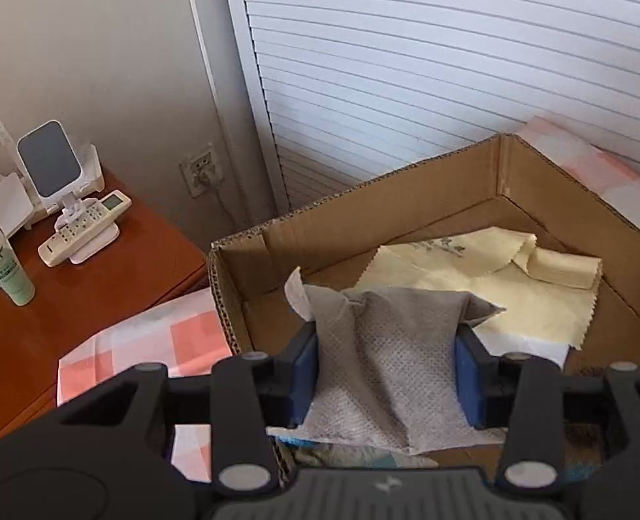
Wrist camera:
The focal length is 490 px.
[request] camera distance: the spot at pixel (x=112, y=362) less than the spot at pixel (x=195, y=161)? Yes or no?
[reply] Yes.
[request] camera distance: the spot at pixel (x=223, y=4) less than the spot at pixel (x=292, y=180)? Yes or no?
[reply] Yes.
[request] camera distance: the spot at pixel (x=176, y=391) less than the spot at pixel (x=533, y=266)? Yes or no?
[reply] Yes.
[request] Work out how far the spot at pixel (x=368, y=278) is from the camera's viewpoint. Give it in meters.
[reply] 0.359m.
